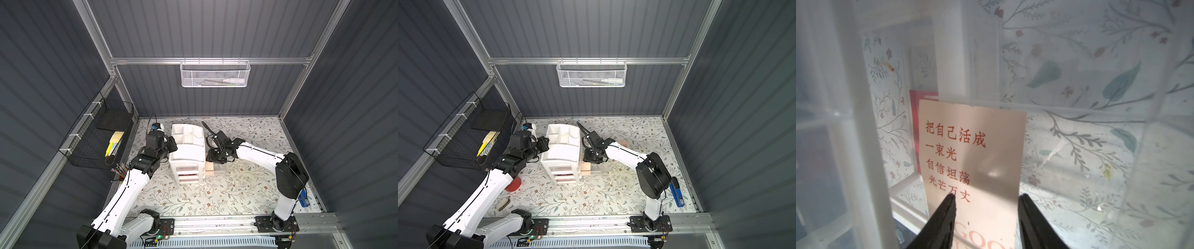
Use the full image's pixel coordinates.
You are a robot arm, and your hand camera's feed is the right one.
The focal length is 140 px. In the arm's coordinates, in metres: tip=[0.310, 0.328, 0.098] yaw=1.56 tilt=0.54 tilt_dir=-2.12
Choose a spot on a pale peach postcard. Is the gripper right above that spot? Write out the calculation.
Pale peach postcard: pixel (972, 164)
Going straight down, the gripper lands at: (993, 197)
Gap right in the image: about -0.017 m
Gap up in the image: about 0.020 m
Image right, in the arm's axes = (cos(yaw), sin(yaw)) = (cos(1.56), sin(1.56)) = (0.011, 1.000)
Image up, in the arm's axes = (-sin(yaw), cos(yaw)) = (-1.000, 0.011)
Move = gap right * image right + gap up * image up = -0.017 * (0.011, 1.000) + 0.020 * (-1.000, 0.011) = (-0.020, -0.017) m
Target = tip + move = (0.310, 0.328) + (-0.020, -0.017) = (0.290, 0.311) m
Distance to move = sqrt((-0.020)^2 + (-0.017)^2) = 0.026 m
Lined up (within 0.02 m)? 0.026 >= 0.02, so no
